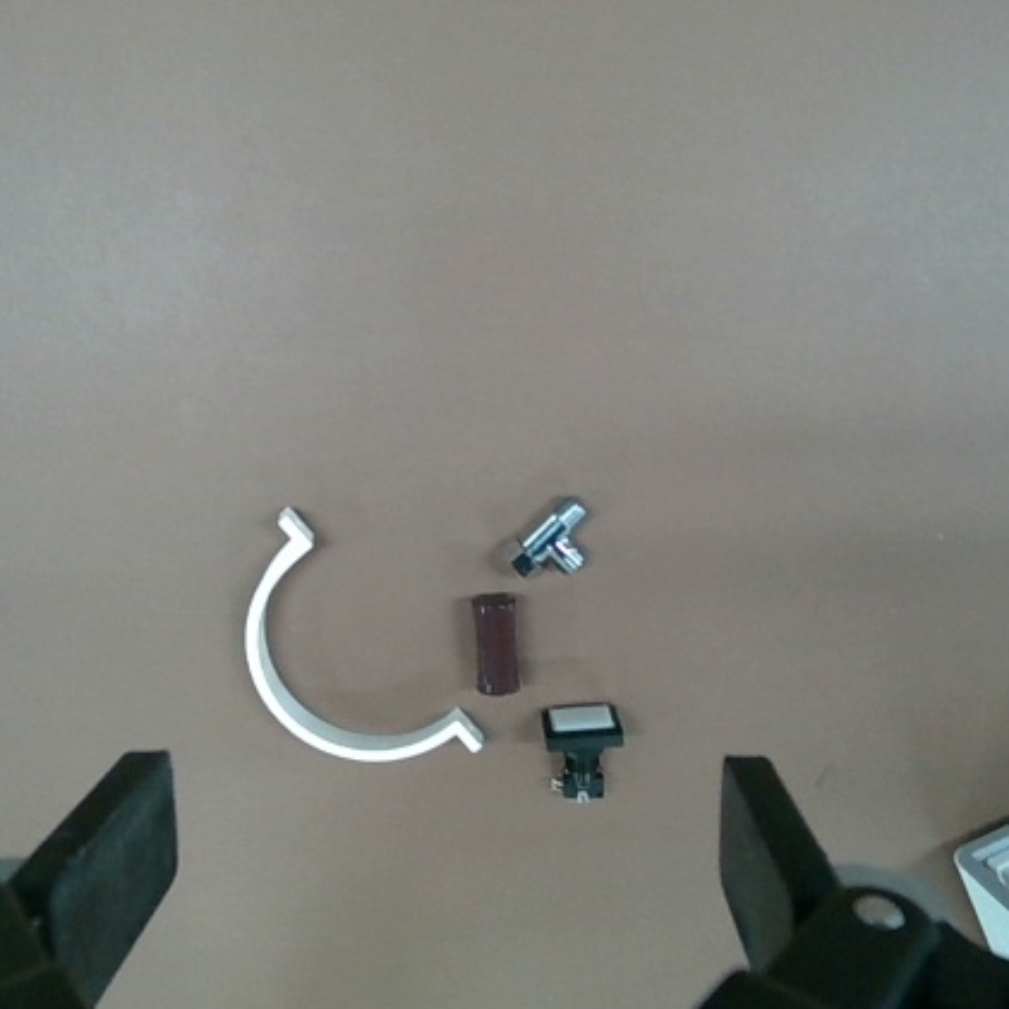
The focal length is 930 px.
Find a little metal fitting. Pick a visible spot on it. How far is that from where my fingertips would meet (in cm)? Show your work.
Where the fingertips would meet: at (447, 807), depth ≈ 16.4 cm
Little metal fitting: at (550, 542), depth ≈ 59.4 cm
Ahead = object depth - fingertip depth = 59.4 - 16.4 = 43.0 cm
Right of the fingertips ≈ 3.8 cm
Down from the fingertips ≈ -0.7 cm
Distance = sqrt(ahead^2 + right^2 + down^2) = sqrt(43.0^2 + 3.8^2 + (-0.7)^2) = 43.2 cm
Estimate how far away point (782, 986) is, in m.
0.087
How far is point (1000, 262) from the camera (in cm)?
60.5
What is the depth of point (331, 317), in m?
0.585
